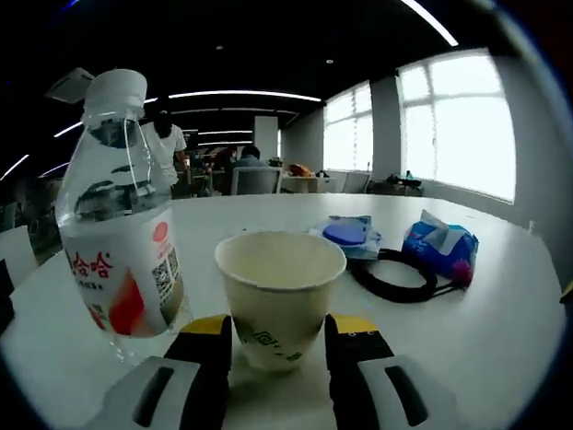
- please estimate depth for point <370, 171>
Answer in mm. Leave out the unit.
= 3610
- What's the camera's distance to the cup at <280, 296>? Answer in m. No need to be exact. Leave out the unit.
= 0.08
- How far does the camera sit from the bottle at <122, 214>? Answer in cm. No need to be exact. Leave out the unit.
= 5
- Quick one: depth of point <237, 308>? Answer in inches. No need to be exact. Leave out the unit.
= 3
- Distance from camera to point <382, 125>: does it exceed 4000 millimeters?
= no
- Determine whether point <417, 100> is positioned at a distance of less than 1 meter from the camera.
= no
